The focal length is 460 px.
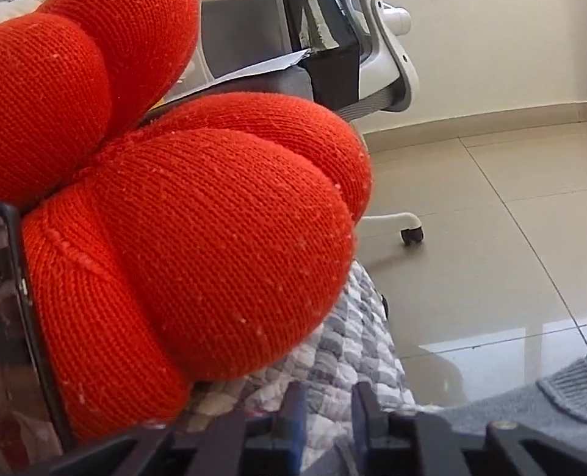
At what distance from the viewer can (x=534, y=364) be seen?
0.659 meters

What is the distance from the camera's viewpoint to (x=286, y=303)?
194 mm

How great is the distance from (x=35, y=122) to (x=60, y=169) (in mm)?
39

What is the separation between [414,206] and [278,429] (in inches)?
50.95

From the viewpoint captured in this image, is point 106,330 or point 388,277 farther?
point 388,277

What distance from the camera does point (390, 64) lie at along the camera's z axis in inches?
31.76

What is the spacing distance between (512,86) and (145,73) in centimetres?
186.1

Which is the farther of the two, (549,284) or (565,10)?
(565,10)

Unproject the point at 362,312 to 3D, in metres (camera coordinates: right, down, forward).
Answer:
(0.057, 0.063, 0.376)

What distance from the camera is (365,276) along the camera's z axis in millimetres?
455

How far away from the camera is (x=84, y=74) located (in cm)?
21.4

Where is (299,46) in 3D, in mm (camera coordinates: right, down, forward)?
(5, -304, 677)

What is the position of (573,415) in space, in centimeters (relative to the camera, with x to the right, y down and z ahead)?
(11.1, 6.9, 14.7)

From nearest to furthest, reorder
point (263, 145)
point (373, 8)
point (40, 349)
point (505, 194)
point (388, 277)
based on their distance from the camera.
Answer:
point (40, 349) → point (263, 145) → point (373, 8) → point (388, 277) → point (505, 194)

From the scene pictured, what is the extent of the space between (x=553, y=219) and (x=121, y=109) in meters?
1.095

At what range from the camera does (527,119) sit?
5.693ft

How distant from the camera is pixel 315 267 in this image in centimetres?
20.4

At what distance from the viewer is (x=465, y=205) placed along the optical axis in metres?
1.249

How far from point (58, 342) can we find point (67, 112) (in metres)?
0.121

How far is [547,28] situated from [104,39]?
6.410ft

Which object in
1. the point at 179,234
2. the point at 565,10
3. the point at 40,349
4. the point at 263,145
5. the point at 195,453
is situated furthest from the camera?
the point at 565,10

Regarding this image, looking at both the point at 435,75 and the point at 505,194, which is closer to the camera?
the point at 505,194

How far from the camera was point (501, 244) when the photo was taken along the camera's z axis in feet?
3.316
